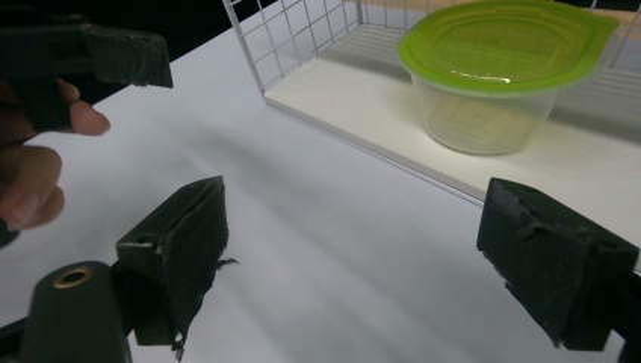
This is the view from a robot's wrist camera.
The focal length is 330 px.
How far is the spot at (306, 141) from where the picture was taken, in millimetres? I'd estimate 281 millimetres.
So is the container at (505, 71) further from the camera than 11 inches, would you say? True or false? false
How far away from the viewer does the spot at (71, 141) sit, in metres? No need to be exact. Roughly 0.36 metres.
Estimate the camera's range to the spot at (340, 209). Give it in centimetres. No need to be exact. 23 centimetres, roughly.
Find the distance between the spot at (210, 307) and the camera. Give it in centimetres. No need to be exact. Looks like 20 centimetres.
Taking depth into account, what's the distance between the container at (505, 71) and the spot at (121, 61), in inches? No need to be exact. Around 7 inches.
